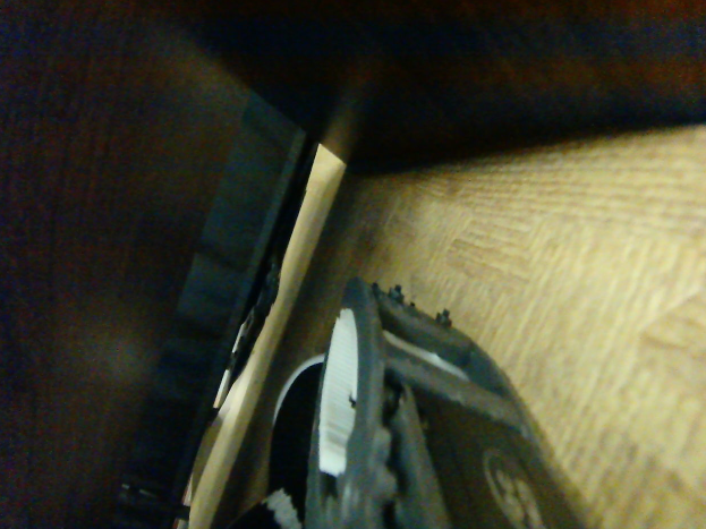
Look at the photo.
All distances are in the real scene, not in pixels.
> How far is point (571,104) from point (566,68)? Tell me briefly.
roughly 10 mm
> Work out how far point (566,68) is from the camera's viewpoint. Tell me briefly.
It's roughly 57 mm from the lens.
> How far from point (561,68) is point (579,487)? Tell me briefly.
Looks like 68 mm.
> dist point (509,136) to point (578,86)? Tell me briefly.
That's roughly 28 mm.
